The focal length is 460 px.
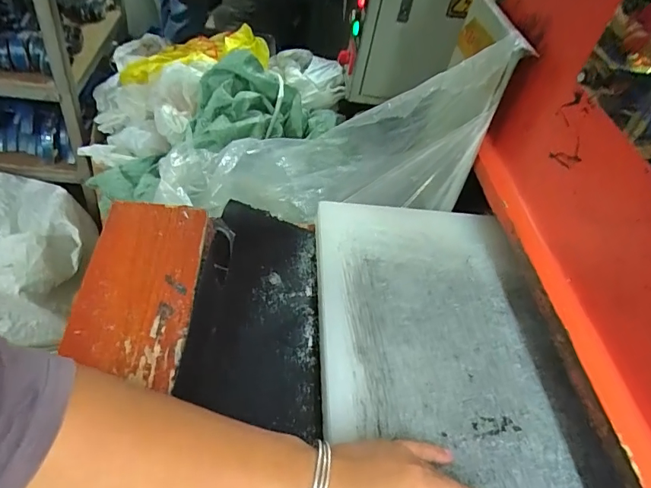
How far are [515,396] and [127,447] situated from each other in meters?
0.340

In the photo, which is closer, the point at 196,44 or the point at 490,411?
the point at 490,411

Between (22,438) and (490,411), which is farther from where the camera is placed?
(490,411)

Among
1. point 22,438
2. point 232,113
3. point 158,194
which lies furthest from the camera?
point 232,113

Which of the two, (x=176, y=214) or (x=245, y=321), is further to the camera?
(x=176, y=214)

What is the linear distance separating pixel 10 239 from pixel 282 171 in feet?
2.640

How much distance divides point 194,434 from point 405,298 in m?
0.268

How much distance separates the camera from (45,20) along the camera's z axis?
1.016 metres

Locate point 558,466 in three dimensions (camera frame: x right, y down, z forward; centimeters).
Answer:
(20.1, 19.2, 39.7)

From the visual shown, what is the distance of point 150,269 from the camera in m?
0.485

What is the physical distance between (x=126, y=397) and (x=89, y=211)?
122.7 centimetres

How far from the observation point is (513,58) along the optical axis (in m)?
0.510

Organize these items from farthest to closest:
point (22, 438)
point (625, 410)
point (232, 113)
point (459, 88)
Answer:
point (232, 113), point (459, 88), point (625, 410), point (22, 438)

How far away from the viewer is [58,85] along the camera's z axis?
42.82 inches

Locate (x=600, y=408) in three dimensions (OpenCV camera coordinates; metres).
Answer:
(0.224, 0.134, 0.375)

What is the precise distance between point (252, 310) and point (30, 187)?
109.1cm

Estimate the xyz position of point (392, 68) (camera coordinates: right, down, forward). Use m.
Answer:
(0.167, -0.437, 1.145)

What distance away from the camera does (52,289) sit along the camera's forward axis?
3.970ft

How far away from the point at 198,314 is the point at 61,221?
102.6cm

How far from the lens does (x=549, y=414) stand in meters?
0.429

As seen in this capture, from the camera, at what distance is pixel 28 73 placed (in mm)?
1058

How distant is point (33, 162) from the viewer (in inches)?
51.08

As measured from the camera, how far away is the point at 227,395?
1.382 feet
